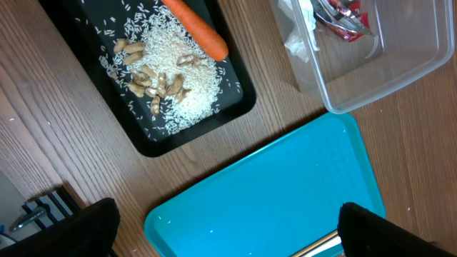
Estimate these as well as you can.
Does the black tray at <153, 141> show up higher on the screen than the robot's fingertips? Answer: Yes.
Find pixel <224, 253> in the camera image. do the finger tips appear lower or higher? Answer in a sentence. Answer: In the camera image, the finger tips appear higher than pixel <224, 253>.
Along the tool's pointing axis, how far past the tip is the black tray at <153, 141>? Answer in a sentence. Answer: The remaining forward travel before the fingers are even with the black tray at <153, 141> is 9.6in.
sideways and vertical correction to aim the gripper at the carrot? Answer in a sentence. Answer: To center the carrot on the tool axis, the gripper moves 1.1in to the left and 1.7in up.
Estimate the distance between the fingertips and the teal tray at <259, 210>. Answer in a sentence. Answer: The teal tray at <259, 210> sits 14.2in from the gripper's fingertips.
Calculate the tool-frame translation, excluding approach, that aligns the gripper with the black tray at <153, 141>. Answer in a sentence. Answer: Aligning the claw with the black tray at <153, 141> in the gripper's own frame takes 4.7in to the left and 4.1in down.
